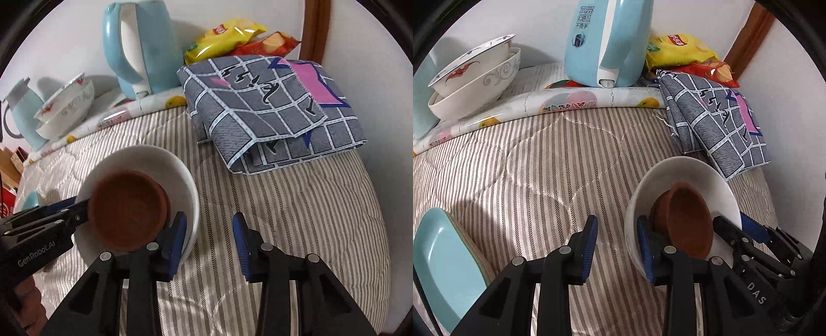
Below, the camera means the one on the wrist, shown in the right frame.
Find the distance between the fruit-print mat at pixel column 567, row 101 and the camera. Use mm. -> Roughly 189 mm.
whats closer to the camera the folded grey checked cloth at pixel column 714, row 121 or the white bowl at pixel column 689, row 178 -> The white bowl, I think.
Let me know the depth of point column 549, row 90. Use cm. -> Estimated at 20.1 cm.
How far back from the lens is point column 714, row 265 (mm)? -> Close to 61 mm.
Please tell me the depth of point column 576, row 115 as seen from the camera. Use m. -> It's roughly 0.208 m from the lens.
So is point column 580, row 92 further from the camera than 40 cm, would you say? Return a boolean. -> false
